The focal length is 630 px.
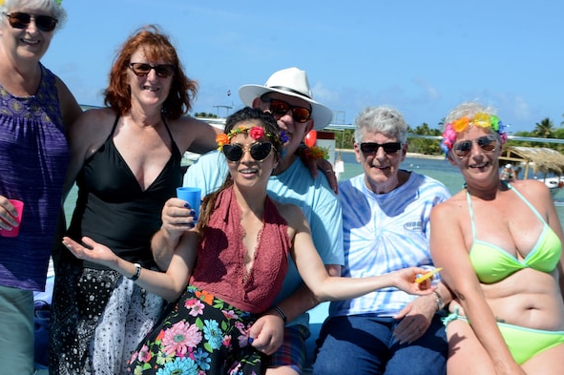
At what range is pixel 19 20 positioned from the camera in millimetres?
2329

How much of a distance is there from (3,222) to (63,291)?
0.47 metres

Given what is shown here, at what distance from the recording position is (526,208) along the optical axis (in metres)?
2.69

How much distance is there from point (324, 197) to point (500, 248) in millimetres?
743

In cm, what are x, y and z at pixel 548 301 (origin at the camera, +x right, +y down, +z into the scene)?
(104, 44, 253)

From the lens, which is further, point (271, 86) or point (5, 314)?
point (271, 86)

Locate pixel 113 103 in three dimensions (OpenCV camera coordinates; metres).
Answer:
(-0.73, -0.36, 2.73)

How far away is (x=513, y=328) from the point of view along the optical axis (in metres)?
2.48

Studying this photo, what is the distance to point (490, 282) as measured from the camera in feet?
8.53

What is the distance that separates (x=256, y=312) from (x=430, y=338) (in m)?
0.71

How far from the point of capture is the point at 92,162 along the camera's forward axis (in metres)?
2.56

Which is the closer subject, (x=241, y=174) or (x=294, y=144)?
(x=241, y=174)

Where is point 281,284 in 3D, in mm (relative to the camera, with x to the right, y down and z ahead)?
(-4, 388, 2515)

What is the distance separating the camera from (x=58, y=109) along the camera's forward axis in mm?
2542

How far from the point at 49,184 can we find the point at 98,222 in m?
0.25

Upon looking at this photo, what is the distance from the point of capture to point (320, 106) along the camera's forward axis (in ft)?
9.81

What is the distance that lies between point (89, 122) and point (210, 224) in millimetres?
682

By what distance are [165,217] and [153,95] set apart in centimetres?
58

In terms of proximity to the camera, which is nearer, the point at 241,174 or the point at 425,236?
the point at 241,174

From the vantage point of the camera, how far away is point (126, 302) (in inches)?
98.8

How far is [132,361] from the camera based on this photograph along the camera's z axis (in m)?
2.43
